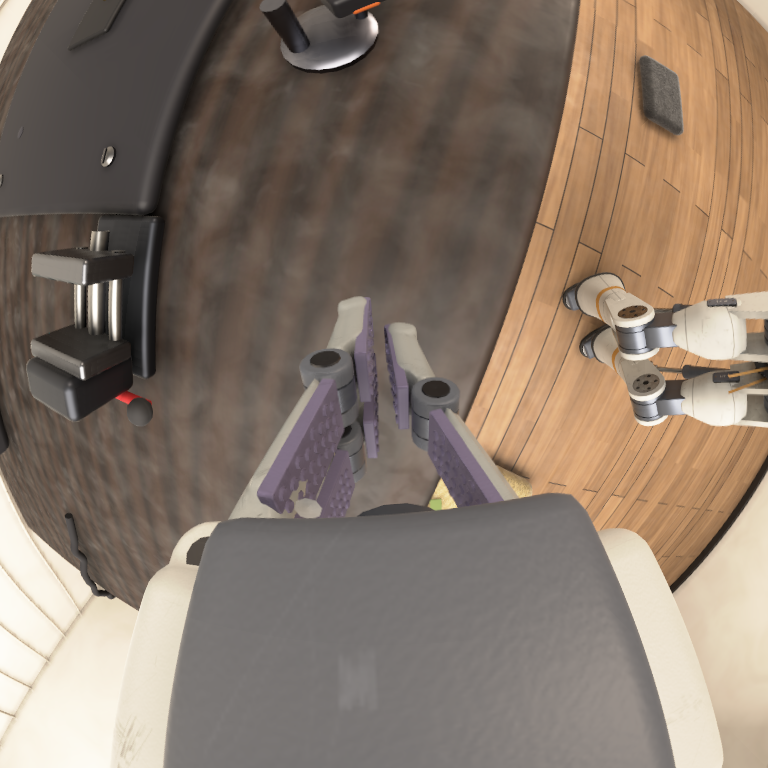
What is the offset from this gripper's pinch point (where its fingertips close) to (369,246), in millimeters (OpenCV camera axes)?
(-8, -81, 73)

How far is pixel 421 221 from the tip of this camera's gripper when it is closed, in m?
0.118

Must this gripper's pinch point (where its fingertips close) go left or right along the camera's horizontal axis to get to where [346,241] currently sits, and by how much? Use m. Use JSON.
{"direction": "left", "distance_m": 0.024}

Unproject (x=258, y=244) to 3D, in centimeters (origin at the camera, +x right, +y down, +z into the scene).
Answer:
(-8.9, -9.8, 20.9)

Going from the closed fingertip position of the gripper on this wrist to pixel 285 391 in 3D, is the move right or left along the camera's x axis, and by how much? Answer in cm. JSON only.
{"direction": "left", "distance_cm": 7.5}

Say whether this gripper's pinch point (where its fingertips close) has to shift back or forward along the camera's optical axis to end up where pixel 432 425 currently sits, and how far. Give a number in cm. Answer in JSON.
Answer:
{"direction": "back", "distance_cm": 4.1}

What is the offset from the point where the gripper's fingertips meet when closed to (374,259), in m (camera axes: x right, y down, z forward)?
(-0.005, -0.073, 0.076)

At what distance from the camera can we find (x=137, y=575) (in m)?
0.417

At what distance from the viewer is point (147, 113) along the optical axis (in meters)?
0.148

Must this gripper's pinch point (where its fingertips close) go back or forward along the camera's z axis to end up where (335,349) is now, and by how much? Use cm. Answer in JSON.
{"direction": "back", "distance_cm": 3.8}

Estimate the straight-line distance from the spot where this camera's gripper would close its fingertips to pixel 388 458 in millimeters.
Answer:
148

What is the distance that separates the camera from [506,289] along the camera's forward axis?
0.683 ft

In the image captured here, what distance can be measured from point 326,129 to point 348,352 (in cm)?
18.1

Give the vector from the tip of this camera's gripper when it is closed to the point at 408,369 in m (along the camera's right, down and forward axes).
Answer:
(0.009, 0.004, -0.024)

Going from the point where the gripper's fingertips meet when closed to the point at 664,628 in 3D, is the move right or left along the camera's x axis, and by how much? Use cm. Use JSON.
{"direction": "right", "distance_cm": 3.8}

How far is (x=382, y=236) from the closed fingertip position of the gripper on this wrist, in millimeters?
112

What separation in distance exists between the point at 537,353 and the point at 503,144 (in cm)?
88.6

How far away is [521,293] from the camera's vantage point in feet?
2.945

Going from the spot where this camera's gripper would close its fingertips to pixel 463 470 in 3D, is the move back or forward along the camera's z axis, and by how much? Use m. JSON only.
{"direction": "back", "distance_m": 0.057}

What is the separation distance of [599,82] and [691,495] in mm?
1874
